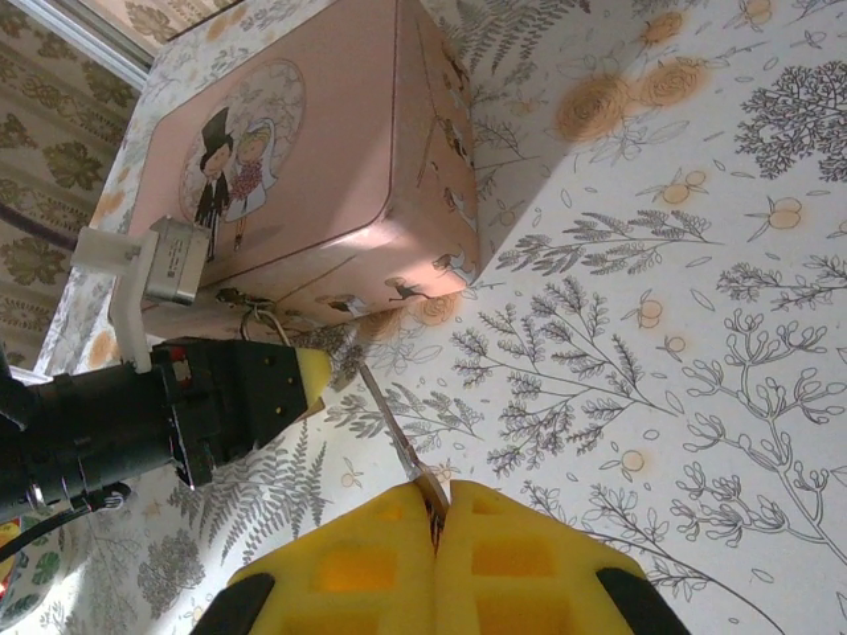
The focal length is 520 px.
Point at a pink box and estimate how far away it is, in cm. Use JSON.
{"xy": [322, 162], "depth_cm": 27.0}
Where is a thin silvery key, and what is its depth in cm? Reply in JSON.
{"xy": [433, 496], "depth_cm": 8.4}
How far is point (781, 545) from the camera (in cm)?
18.7
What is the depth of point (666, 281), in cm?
24.0
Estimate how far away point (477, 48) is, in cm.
36.2
